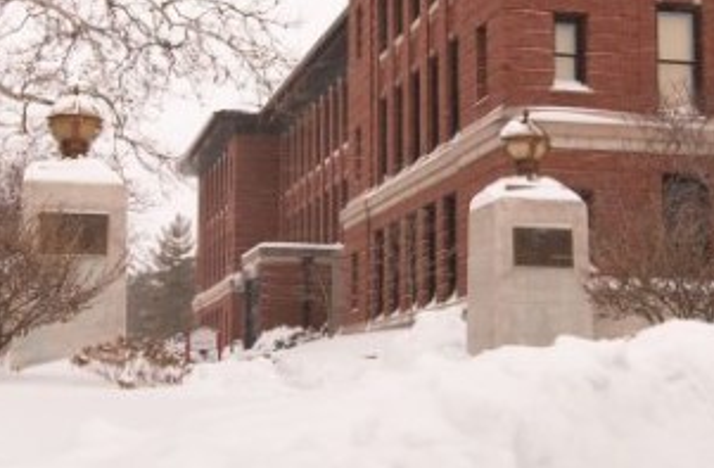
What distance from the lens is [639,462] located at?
4961 mm

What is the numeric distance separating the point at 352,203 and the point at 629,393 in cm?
3358

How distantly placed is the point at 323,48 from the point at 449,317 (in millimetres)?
25068

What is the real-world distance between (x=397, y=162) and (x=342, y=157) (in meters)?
10.7

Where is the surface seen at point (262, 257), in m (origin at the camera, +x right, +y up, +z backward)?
(-3.47, -0.85, -49.76)

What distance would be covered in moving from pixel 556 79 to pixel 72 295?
53.0ft

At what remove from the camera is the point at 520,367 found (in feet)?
16.3

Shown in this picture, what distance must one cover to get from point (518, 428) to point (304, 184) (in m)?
48.4

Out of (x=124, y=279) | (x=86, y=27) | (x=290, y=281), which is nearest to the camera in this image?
(x=124, y=279)

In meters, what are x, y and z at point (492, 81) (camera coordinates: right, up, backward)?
(2.67, 2.99, -26.43)

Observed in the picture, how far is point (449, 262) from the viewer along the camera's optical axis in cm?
2970

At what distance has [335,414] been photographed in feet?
14.9

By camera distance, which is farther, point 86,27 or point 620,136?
point 620,136

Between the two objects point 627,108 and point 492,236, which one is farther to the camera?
point 627,108

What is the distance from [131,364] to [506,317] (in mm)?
4919

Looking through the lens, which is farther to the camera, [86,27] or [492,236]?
[86,27]

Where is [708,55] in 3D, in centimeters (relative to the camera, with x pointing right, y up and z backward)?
(699, 354, -2655)

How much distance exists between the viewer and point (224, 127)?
60.8 metres

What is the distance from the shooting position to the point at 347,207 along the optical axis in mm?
39123

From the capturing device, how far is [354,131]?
39.6 meters

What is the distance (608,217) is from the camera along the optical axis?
22940mm

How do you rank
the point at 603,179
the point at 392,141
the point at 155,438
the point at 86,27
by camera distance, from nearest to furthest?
the point at 155,438 < the point at 86,27 < the point at 603,179 < the point at 392,141

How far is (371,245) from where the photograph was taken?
120 feet
